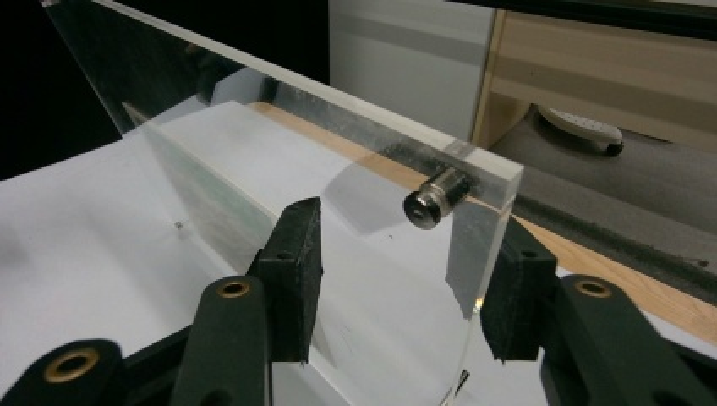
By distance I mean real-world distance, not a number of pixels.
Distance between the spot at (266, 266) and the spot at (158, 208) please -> About 409 mm
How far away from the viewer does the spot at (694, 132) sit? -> About 1025 mm
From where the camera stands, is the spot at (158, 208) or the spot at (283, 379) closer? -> The spot at (283, 379)
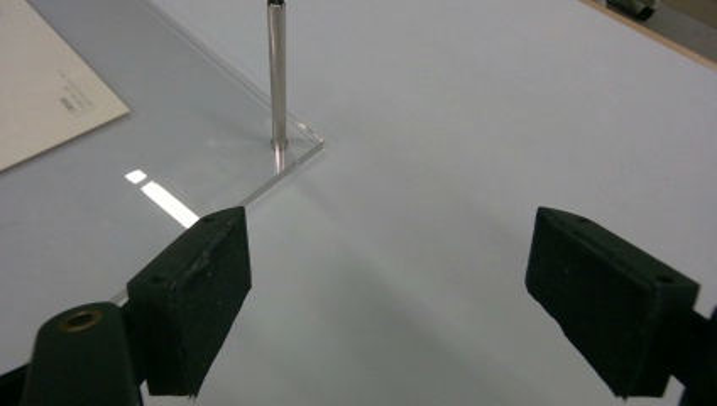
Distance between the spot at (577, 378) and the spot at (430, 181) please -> About 99 mm
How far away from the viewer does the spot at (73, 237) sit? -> About 134 mm
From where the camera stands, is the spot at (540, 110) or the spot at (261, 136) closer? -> The spot at (261, 136)
